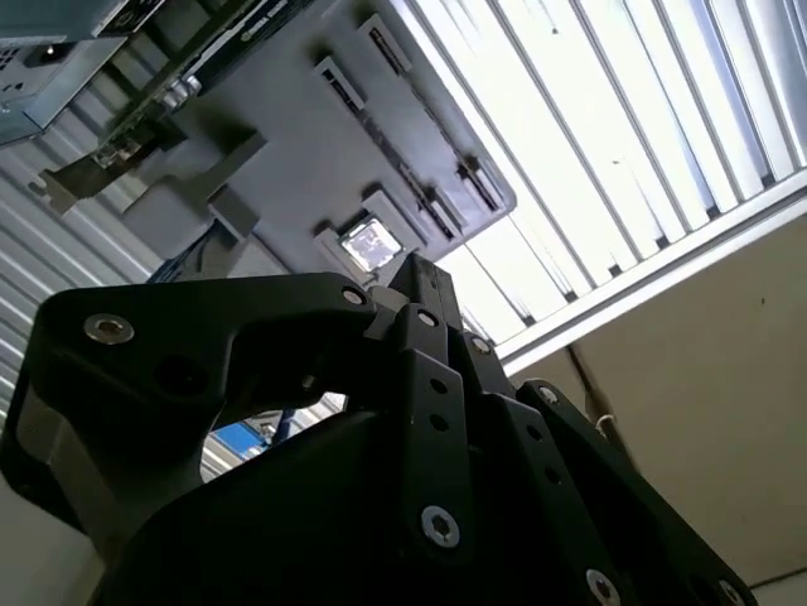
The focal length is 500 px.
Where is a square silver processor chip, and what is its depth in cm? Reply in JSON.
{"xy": [368, 243], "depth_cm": 36.3}
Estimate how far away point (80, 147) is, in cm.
34.7
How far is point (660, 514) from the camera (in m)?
0.087
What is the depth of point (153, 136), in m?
0.310
